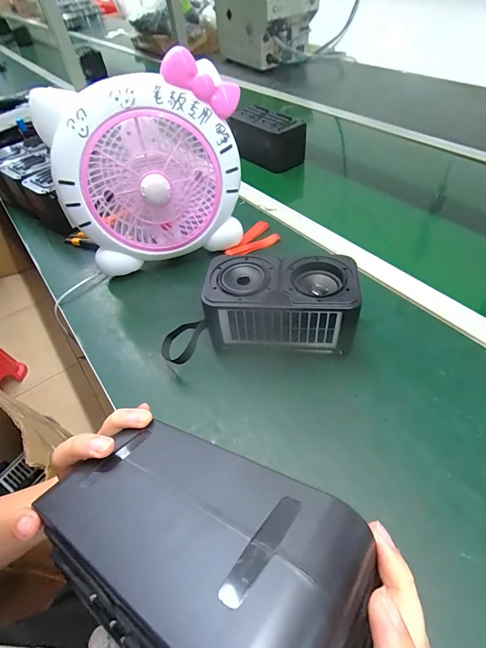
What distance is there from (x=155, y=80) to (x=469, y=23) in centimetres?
164.4

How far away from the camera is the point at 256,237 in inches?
24.71

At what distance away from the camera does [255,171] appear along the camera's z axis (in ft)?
2.605

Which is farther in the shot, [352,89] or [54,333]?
[54,333]

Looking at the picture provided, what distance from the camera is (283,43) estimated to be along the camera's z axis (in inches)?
50.90

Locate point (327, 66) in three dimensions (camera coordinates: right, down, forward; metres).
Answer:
(0.311, -0.943, 1.289)

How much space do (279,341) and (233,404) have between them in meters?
0.092

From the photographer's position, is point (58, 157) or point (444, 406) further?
point (58, 157)

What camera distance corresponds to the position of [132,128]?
49.8cm

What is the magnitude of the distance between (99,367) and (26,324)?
4.319 ft

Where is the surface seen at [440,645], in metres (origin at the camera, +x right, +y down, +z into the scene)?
(0.145, 0.236, 0.258)

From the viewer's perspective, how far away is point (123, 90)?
1.416ft

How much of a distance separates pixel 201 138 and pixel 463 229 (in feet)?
3.367

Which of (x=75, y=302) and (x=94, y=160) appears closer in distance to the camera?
(x=94, y=160)

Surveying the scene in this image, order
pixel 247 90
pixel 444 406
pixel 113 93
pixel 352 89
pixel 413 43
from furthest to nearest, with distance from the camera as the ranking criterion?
1. pixel 413 43
2. pixel 352 89
3. pixel 247 90
4. pixel 113 93
5. pixel 444 406

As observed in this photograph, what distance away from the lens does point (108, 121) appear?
0.433 metres

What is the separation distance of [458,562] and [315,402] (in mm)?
181

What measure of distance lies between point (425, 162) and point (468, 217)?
0.785 feet

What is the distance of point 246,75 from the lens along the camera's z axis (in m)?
1.383

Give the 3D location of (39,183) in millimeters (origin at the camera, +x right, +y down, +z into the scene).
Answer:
(-354, -244, 612)

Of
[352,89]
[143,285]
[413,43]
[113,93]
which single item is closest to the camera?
[113,93]

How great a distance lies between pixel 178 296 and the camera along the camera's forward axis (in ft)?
1.712

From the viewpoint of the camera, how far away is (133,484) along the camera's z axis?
20.0 cm
